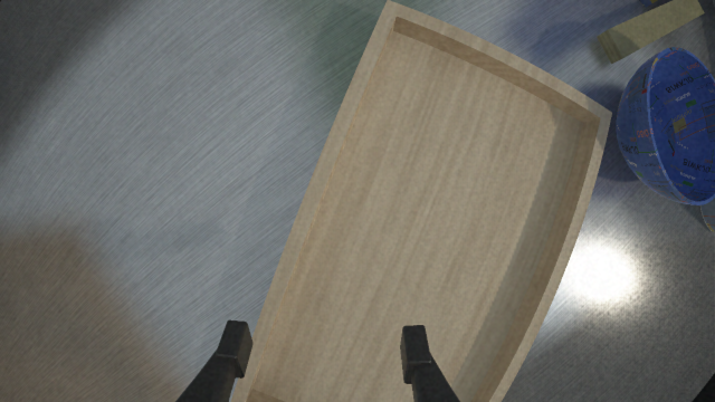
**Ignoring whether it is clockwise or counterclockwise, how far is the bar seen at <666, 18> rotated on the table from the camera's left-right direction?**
29 degrees.

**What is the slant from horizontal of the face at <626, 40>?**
0 degrees.

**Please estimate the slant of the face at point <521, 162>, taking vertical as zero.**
90 degrees.

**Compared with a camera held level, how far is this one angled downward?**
89 degrees.

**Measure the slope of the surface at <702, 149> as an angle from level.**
71 degrees.

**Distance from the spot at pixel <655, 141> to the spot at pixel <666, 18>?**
10 cm.

